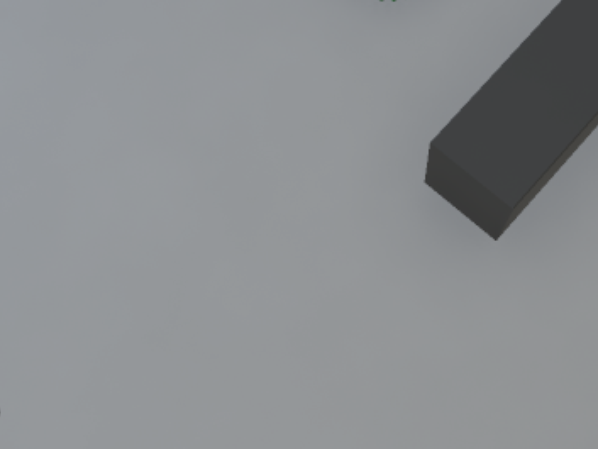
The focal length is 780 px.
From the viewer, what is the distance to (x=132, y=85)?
0.323m

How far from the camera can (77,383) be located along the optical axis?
0.294 meters

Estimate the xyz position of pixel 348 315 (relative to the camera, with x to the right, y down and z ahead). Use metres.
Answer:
(0.018, 0.034, 0.289)

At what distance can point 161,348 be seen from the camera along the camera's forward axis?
294 millimetres

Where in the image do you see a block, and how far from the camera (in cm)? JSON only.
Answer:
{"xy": [559, 85], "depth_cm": 25.7}

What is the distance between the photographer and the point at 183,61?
0.323 metres

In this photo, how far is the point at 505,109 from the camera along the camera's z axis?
25.7 centimetres

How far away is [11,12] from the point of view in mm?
339

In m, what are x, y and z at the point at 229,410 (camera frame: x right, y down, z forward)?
(-0.025, 0.067, 0.285)

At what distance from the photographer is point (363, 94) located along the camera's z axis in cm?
31.1

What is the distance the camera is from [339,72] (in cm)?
31.5
